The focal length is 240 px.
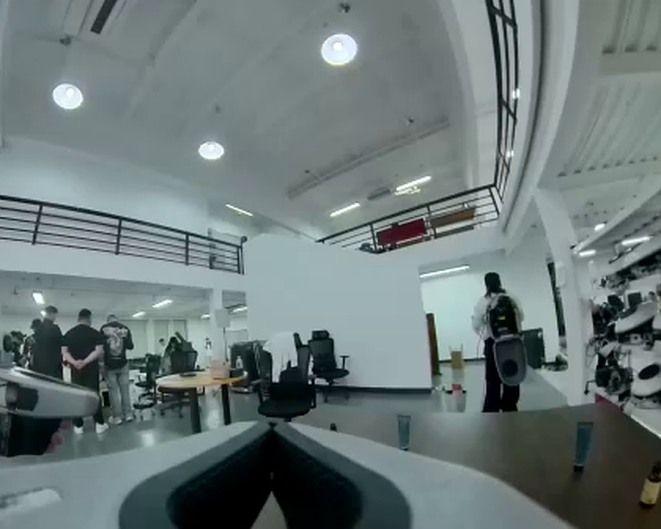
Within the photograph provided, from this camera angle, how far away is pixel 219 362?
6.427ft

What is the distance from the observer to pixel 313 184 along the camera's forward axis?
7.651 metres

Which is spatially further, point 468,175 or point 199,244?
point 468,175

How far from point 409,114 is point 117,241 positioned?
23.036 feet

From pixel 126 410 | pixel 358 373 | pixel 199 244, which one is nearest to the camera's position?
pixel 126 410

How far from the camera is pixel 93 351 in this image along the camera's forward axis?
1839 mm

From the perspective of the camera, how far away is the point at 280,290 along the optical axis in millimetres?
4922

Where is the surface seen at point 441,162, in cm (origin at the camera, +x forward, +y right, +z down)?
(747.5, 356.9, -325.4)

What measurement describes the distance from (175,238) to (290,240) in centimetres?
246.5

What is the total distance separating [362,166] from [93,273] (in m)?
7.305

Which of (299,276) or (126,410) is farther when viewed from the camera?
(299,276)

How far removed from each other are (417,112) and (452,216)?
8.734 feet

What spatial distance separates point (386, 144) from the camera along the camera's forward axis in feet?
21.571

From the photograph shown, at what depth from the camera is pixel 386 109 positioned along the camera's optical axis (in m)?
5.444

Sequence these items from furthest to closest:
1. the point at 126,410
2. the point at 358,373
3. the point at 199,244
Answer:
the point at 199,244 → the point at 358,373 → the point at 126,410

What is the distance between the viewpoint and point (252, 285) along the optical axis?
530.8 cm

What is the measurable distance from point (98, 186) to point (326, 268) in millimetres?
4848

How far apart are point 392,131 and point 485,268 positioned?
13.289 ft

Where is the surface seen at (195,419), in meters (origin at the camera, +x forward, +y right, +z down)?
(1.749, -1.272, 1.502)

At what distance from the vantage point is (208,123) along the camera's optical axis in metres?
4.618

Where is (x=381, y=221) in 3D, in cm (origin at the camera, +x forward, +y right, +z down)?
(594.5, 124.6, -105.4)

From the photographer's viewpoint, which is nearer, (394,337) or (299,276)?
(394,337)

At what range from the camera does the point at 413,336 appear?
369.0cm
